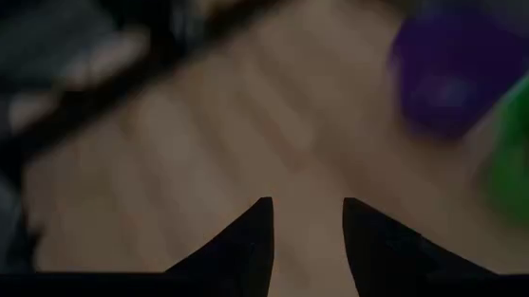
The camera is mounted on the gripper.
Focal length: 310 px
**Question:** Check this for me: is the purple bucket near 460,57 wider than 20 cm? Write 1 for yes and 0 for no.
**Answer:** 0

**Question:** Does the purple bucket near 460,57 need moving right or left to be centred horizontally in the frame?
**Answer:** left

